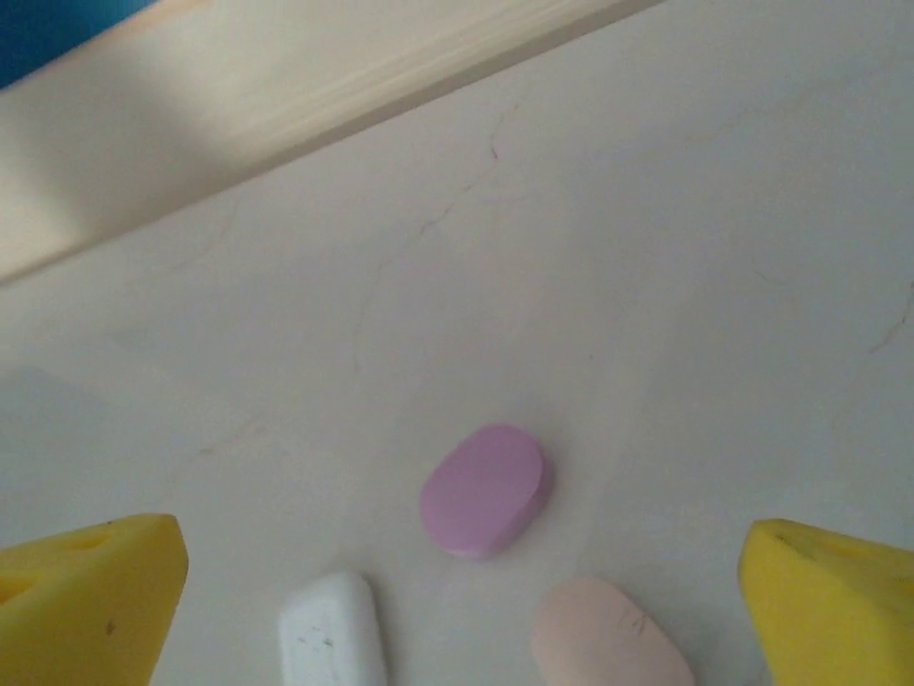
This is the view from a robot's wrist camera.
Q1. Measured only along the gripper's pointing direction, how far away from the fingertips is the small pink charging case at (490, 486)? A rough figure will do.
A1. 4 in.

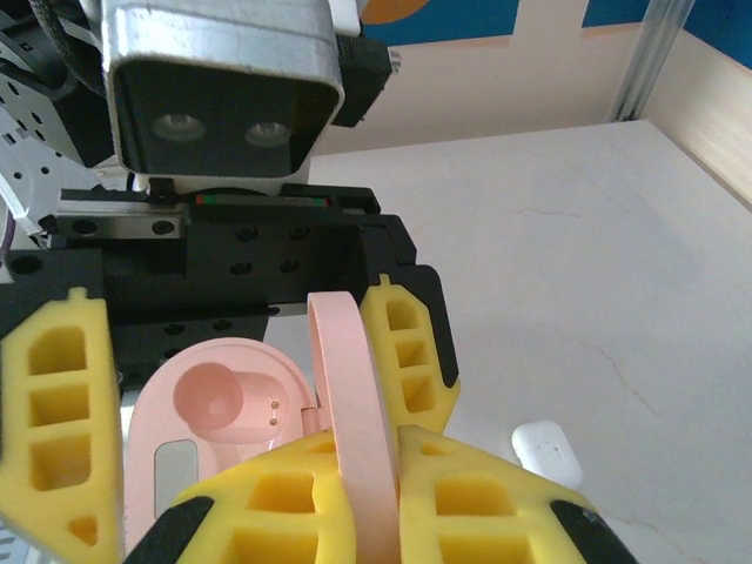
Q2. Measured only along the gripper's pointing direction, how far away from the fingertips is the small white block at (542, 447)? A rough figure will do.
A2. 8 in.

